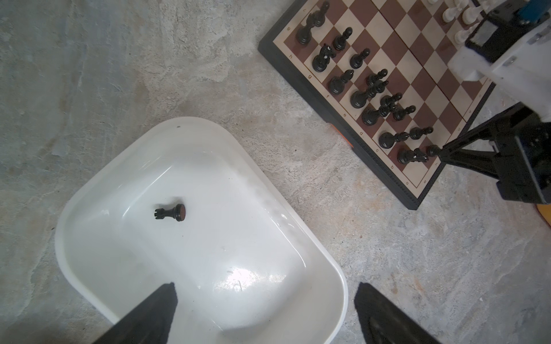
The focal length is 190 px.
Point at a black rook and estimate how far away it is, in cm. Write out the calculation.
Position in the image: (171, 212)
Edge pixels: (155, 212), (185, 212)
Size in the image = 185 - 155 = 30 px
True size ~ 3.1 cm
Distance = focal length * true size / size in the image = 190 * 3.1 / 30 = 19.6 cm
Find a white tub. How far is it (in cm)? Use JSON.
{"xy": [340, 274], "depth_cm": 18.8}
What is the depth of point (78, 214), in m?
0.151
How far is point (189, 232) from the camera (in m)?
0.222
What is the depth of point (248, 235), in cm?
23.5
